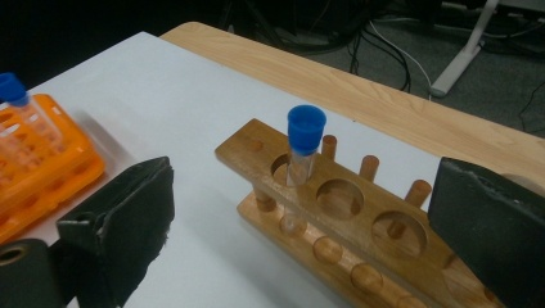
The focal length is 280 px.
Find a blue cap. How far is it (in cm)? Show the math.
Location: (305, 116)
Endpoints: (307, 105), (307, 154)
Apparent span = 154 - 105 = 49 px
Real span: about 2.1 cm
Distance from the camera = focal length * real span / apparent span = 280 * 2.1 / 49 = 12.0 cm
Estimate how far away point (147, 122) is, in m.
0.320
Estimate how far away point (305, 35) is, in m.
1.510
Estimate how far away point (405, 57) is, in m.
1.434
